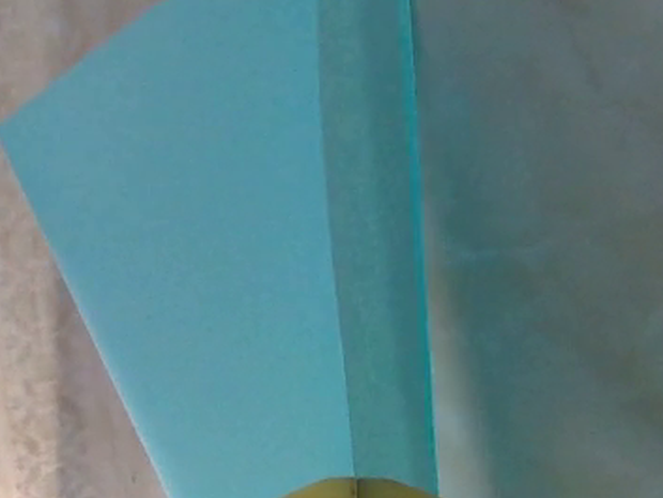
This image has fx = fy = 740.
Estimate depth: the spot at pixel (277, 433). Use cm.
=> Estimated at 13.3 centimetres.
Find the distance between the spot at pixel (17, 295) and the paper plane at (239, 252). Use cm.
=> Somewhere around 36.3 centimetres.
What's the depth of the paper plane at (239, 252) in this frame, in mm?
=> Around 127 millimetres.
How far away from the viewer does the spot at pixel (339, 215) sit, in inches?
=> It's 4.2 inches away.
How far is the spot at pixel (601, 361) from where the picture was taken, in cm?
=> Roughly 10.5 centimetres from the viewpoint.
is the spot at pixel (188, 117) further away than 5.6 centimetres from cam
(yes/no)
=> yes
